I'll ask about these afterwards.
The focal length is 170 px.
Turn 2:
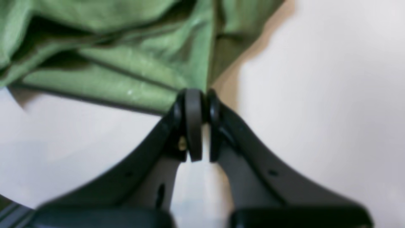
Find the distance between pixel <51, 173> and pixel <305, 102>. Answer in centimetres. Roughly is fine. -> 20 cm
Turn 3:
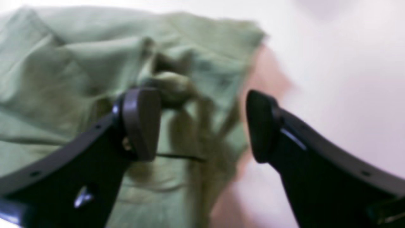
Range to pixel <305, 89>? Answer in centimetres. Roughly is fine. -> 15 cm
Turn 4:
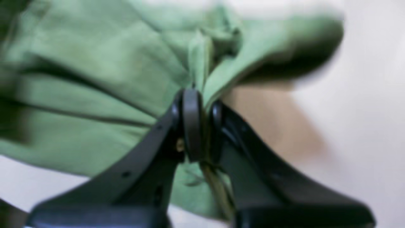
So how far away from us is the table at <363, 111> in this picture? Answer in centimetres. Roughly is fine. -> 19 cm
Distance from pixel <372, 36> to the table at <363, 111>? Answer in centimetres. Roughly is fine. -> 8 cm
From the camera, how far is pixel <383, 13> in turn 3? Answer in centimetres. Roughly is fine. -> 15 cm
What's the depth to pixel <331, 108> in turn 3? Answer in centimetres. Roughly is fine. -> 15 cm
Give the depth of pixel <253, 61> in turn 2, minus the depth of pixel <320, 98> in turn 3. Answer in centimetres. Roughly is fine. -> -3 cm
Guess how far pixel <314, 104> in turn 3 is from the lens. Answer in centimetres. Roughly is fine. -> 15 cm
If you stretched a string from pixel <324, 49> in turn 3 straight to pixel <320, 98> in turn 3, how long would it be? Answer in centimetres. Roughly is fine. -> 4 cm
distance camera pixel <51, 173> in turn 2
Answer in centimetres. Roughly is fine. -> 14 cm
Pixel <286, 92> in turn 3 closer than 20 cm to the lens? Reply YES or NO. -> YES
